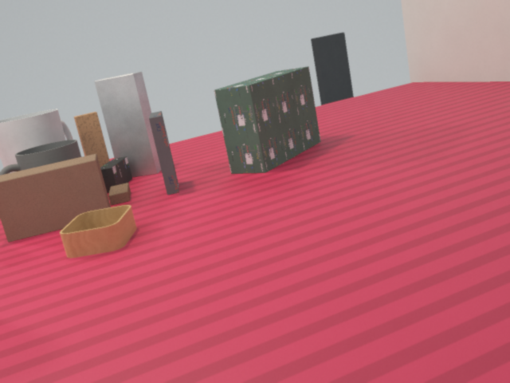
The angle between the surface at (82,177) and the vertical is 0 degrees.
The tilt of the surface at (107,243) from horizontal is 90 degrees.
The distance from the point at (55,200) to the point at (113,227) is 0.149 meters.
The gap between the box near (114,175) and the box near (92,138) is 0.071 meters.
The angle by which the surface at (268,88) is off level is 90 degrees.
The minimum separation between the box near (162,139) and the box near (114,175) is 0.077 meters.
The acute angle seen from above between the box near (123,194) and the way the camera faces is 8 degrees.
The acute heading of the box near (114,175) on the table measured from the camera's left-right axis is 85 degrees.
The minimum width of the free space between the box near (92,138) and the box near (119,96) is 0.035 meters.
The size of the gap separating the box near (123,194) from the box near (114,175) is 0.021 meters.
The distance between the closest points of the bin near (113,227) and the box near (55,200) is 0.053 meters.
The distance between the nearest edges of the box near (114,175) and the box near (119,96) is 0.009 meters.
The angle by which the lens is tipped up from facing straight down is 75 degrees.
